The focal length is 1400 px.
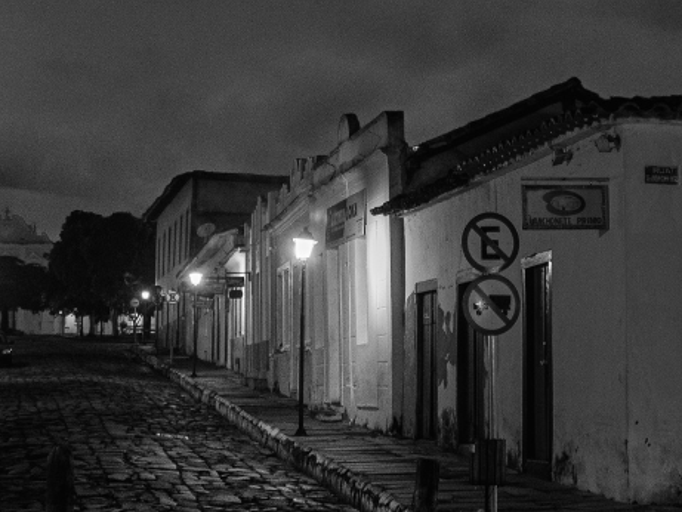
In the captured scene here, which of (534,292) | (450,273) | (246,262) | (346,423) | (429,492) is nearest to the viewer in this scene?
(429,492)

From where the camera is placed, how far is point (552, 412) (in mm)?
13495

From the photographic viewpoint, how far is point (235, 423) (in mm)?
24673

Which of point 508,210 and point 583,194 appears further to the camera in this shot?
point 508,210

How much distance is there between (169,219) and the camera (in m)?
70.5

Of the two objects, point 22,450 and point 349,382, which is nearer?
point 22,450

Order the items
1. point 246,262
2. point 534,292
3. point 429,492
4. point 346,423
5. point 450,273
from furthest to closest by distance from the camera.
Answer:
point 246,262 → point 346,423 → point 450,273 → point 534,292 → point 429,492

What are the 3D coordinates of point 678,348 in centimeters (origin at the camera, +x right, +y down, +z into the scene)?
(301, 84, 1232)

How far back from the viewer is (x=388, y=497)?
1275 centimetres

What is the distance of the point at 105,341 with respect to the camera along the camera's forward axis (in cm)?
7723

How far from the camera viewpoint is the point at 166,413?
89.1ft

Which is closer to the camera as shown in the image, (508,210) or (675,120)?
(675,120)

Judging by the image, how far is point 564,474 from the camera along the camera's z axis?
13.2 m

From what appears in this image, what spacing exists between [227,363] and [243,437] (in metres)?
23.4

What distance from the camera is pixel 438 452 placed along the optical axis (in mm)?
17789

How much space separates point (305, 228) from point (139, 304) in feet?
174

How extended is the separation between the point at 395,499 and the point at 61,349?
48768 millimetres

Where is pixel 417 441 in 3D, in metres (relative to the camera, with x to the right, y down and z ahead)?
(1.06, 2.51, 19.13)

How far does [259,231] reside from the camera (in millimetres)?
36835

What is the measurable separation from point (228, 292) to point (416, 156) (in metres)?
18.1

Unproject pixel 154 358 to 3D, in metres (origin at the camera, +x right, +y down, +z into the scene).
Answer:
(-6.34, 3.52, 50.17)

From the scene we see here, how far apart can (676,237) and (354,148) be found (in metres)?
12.1

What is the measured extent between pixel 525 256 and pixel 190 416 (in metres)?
13.5
